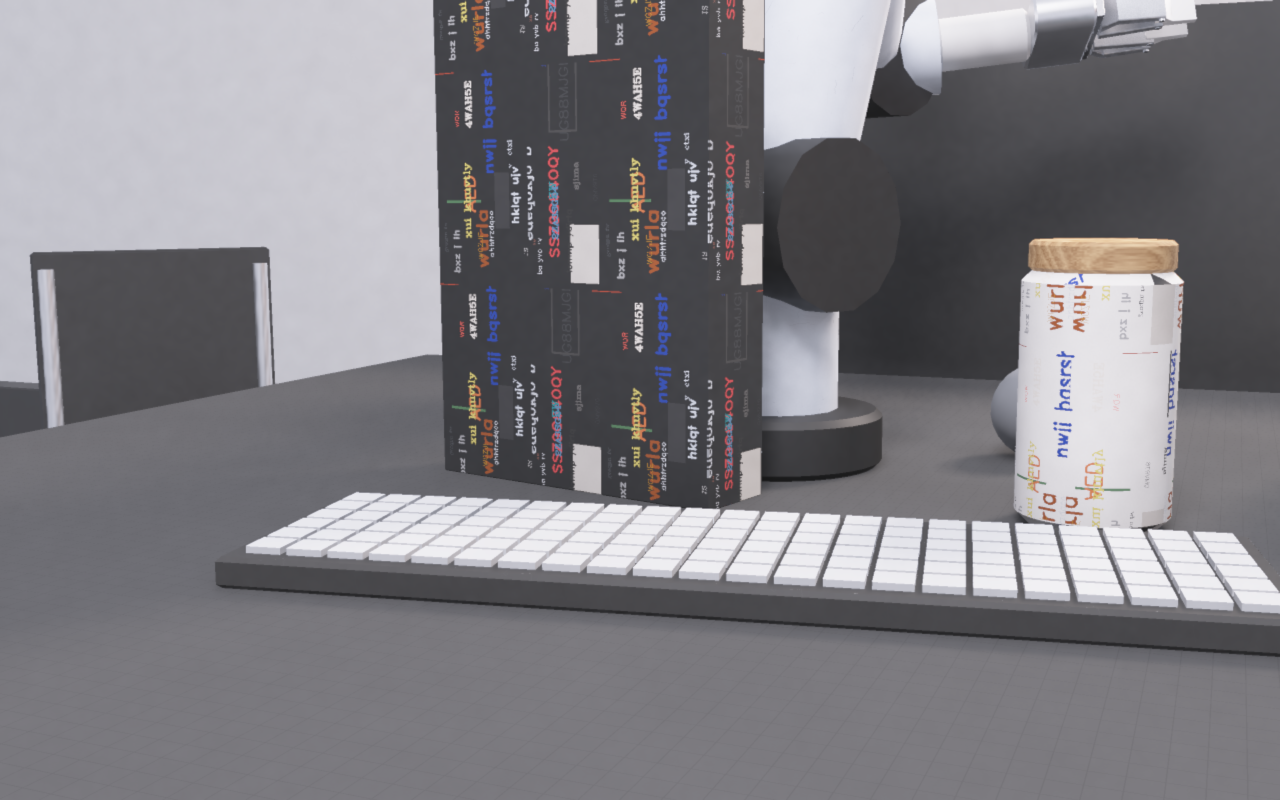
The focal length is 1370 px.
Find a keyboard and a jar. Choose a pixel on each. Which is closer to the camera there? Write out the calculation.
Keyboard: pixel (782, 570), depth: about 54.7 cm
Jar: pixel (1098, 383), depth: about 65.1 cm
Depths: 54.7 < 65.1
Closer: keyboard
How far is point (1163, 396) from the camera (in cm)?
65.8
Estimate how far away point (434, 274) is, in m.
4.471
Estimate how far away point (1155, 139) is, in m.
1.237
